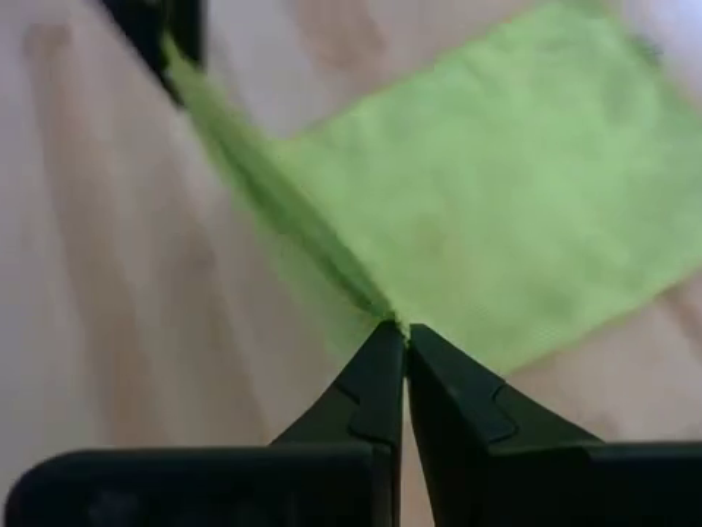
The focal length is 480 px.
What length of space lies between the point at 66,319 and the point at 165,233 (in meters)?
0.07

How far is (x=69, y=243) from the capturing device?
260 mm

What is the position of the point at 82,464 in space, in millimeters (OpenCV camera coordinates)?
(-19, 14, 35)

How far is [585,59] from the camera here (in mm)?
242

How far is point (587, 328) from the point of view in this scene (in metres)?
0.20

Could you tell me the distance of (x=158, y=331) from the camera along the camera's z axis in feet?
0.77

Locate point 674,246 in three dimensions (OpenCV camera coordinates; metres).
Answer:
(0.143, -0.007, 0.203)

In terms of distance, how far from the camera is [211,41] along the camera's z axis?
29.3 cm

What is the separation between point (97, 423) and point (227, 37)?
0.23 meters

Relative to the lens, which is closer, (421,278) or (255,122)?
(421,278)

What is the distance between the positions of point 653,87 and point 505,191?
3.70 inches

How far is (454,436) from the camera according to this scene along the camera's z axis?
7.2 centimetres

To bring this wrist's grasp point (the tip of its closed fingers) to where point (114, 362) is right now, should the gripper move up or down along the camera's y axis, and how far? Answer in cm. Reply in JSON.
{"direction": "down", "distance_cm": 2.9}

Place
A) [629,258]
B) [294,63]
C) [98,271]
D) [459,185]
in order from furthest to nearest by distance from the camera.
[294,63] → [98,271] → [459,185] → [629,258]

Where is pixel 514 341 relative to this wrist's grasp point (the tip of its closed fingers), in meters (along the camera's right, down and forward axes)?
(0.055, 0.016, 0.093)

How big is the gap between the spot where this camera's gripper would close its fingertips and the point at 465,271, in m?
0.12

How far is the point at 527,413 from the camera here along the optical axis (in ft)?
0.21

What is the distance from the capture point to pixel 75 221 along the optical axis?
10.41 inches

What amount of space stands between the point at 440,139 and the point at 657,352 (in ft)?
0.45

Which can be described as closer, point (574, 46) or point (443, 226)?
point (443, 226)

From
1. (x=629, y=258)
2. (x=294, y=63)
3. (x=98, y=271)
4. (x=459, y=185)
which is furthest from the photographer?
(x=294, y=63)

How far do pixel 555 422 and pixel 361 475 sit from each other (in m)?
0.04

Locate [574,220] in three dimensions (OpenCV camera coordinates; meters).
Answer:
(0.103, -0.020, 0.215)

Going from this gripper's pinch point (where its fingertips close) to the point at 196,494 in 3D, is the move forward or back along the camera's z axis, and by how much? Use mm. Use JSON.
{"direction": "back", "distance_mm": 74}

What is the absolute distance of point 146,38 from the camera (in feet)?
0.47

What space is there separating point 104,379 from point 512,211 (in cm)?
20.9

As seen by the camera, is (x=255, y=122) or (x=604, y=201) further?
(x=255, y=122)
